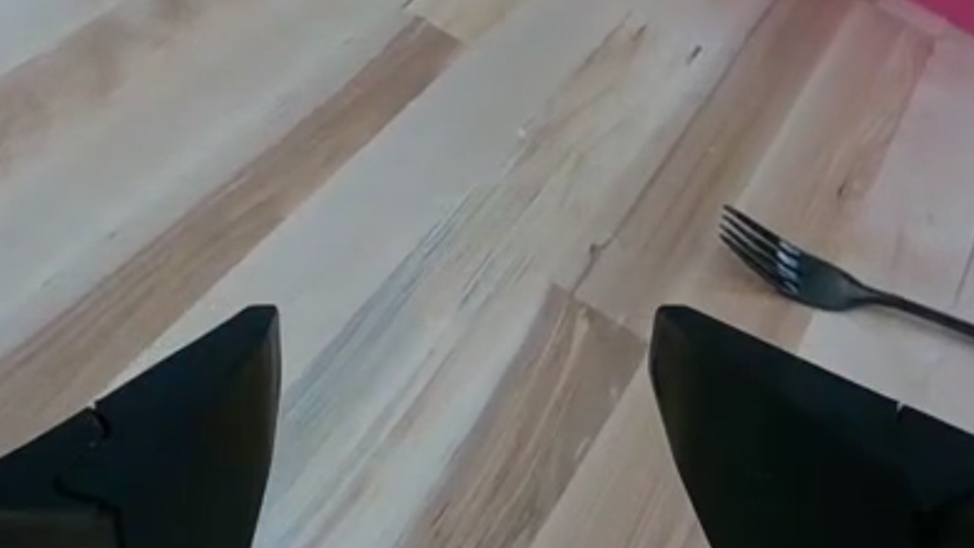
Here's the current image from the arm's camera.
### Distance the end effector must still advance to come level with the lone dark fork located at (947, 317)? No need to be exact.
172 mm

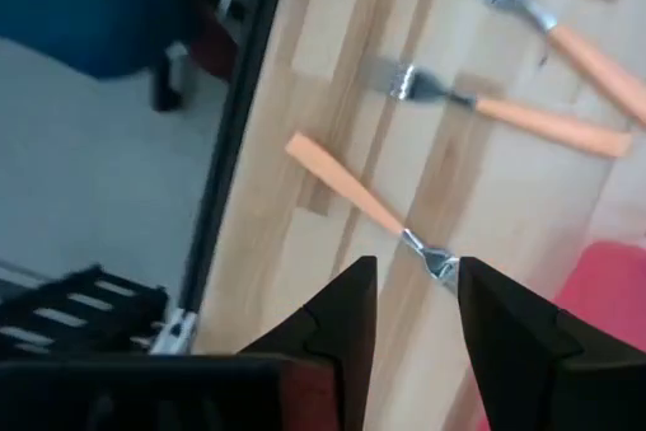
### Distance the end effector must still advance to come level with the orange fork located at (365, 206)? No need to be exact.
201 mm

